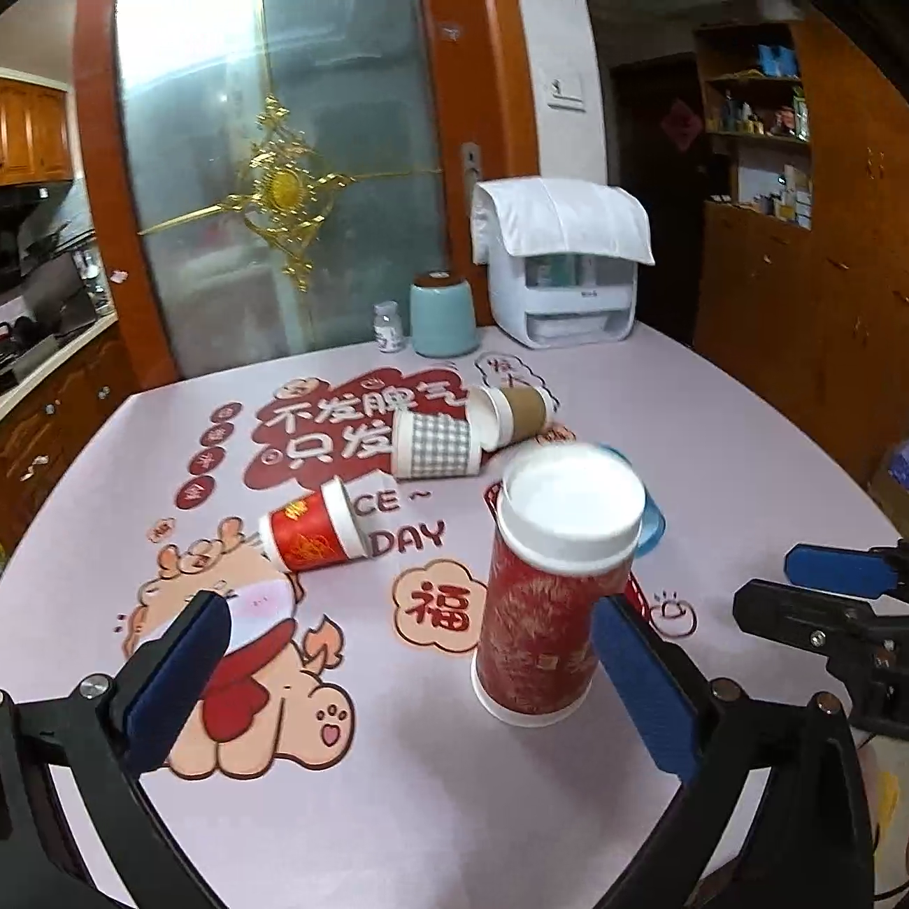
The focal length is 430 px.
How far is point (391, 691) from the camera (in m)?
0.273
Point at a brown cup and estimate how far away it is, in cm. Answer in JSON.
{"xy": [514, 417], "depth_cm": 45.4}
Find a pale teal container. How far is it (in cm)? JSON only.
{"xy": [444, 315], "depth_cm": 66.7}
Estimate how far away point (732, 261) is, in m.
1.493
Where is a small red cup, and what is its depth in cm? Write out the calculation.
Pixel: (315, 535)
Edges: (297, 499), (327, 566)
Size in the image = √((327 - 297)² + (566 - 499)²) = 73 px
Physical size ≈ 6.2 cm
Distance = focal length · physical size / size in the image = 430 · 6.2 / 73 = 36.5 cm
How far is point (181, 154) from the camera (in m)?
0.564
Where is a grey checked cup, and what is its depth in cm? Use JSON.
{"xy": [433, 445], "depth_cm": 42.0}
